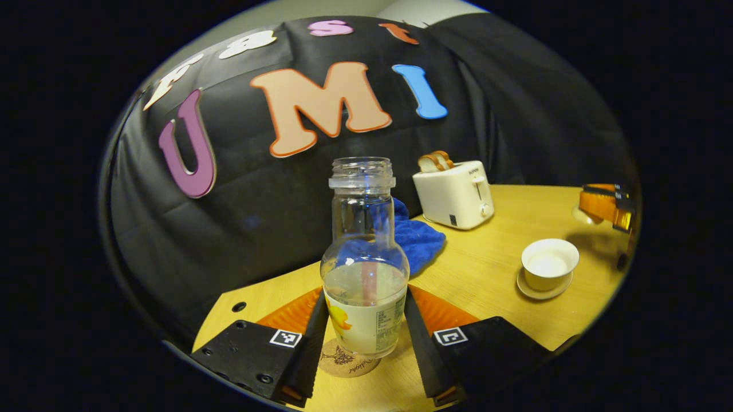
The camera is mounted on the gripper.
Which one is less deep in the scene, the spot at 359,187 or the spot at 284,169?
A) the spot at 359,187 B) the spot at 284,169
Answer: A
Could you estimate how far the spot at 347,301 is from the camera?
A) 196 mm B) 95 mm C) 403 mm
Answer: B
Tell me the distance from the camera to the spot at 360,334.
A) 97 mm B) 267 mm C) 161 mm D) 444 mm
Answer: A
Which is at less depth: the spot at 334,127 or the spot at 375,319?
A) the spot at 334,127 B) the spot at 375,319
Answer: B
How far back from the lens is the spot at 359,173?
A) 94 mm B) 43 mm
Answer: A
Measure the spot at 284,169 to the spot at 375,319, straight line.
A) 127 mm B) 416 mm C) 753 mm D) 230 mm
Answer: B
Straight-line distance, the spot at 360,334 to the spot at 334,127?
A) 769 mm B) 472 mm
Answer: B
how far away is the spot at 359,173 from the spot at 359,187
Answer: 9 mm.
